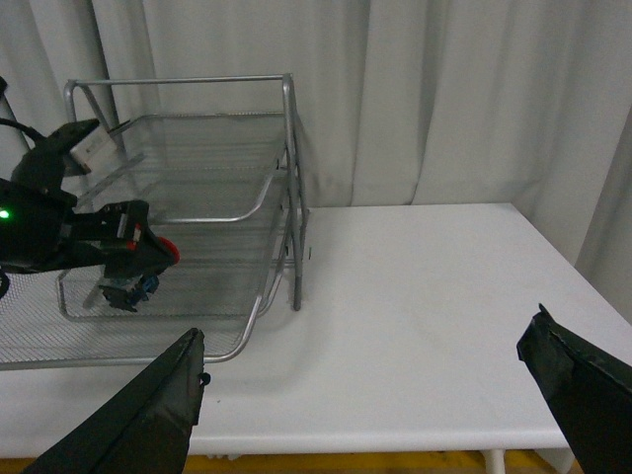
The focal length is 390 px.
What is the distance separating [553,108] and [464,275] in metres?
0.329

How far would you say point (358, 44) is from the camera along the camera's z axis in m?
0.582

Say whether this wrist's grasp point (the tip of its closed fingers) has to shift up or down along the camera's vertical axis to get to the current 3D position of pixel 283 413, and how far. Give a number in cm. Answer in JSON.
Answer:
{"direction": "down", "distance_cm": 14.5}

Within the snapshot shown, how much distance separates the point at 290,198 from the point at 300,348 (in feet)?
0.571

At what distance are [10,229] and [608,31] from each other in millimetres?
748

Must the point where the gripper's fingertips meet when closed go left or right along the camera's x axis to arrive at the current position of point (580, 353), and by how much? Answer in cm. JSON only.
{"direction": "right", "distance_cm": 4.7}

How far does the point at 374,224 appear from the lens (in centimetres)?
68.6

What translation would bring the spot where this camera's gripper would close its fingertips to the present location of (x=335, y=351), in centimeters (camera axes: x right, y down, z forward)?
(1.4, 10.2, 34.9)

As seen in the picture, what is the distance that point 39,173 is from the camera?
0.935 ft

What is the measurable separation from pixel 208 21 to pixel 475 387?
0.586 meters

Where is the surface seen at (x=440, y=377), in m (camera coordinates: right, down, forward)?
(0.131, 0.143, 0.412)

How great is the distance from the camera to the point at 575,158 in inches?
25.52

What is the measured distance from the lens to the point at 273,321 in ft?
1.615

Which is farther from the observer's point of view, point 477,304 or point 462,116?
point 462,116

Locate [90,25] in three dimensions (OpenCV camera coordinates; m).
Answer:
(-0.332, -0.318, 0.571)

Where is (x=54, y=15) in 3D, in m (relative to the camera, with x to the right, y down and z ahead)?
(-0.371, -0.322, 0.553)

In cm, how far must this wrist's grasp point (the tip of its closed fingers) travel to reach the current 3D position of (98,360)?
27.3

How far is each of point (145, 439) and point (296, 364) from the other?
37.4cm

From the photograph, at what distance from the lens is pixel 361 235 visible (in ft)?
2.153

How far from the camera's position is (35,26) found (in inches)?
22.35

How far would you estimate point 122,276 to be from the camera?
34.6 cm

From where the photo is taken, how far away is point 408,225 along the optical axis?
0.680 meters

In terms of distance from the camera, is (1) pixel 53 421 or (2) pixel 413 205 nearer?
(1) pixel 53 421

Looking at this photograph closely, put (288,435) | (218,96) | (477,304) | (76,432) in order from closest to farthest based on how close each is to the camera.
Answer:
(76,432)
(288,435)
(477,304)
(218,96)

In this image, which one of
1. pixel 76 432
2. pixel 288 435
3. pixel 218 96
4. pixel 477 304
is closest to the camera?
pixel 76 432

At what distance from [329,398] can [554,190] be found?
56.5cm

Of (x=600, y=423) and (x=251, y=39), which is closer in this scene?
(x=600, y=423)
